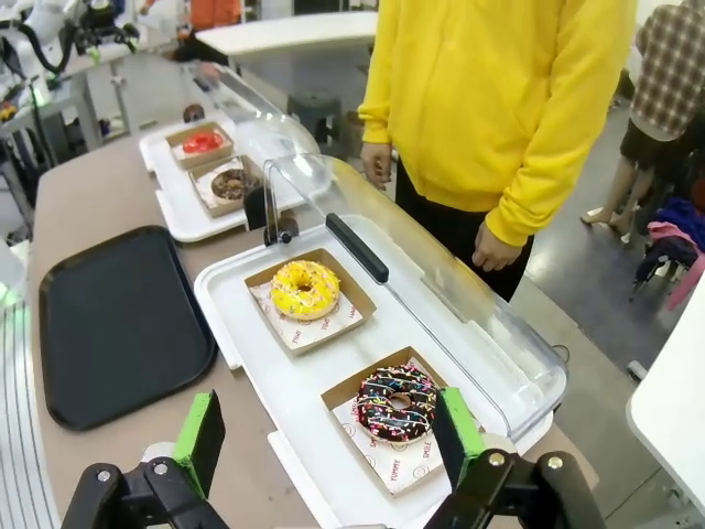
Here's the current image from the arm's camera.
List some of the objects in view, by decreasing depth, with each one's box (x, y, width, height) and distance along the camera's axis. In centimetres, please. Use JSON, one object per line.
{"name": "brown chocolate donut", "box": [183, 104, 22, 19], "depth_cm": 89.7}
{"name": "brown cardboard box", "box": [165, 121, 69, 49], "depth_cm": 85.9}
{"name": "red donut", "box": [183, 131, 41, 23], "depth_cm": 82.9}
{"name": "brown cardboard box", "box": [188, 155, 76, 63], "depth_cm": 72.2}
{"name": "brown chocolate donut", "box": [212, 169, 34, 32], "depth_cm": 71.8}
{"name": "white tray", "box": [139, 111, 164, 131], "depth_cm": 67.6}
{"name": "brown cardboard box", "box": [245, 249, 132, 106], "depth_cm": 55.7}
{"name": "yellow donut", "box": [271, 260, 68, 61], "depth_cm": 54.7}
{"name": "black tray", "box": [40, 226, 177, 204], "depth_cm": 51.1}
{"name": "white tray", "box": [194, 217, 322, 310], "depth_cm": 46.2}
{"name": "chocolate donut with sprinkles", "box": [356, 365, 81, 78], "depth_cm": 42.6}
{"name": "clear plastic cover", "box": [265, 154, 302, 287], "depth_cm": 33.4}

